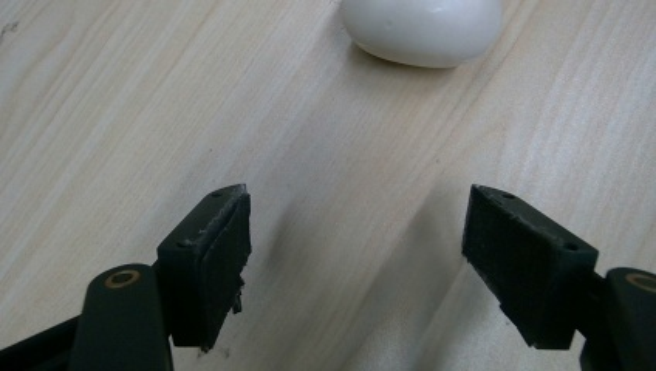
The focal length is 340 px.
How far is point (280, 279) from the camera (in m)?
0.118
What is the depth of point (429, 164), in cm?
12.1
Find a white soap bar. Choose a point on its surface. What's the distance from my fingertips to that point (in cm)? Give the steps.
Where the fingertips would meet: pixel (356, 207), depth ≈ 11.4 cm
White soap bar: pixel (418, 33), depth ≈ 10.3 cm
Ahead = object depth − fingertip depth = 10.3 − 11.4 = -1.1 cm
Right of the fingertips ≈ 1.8 cm
Down from the fingertips ≈ -5.4 cm
Distance = √(ahead² + right² + down²) = √((-1.1)² + 1.8² + (-5.4)²) = 5.8 cm
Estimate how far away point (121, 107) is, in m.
0.134
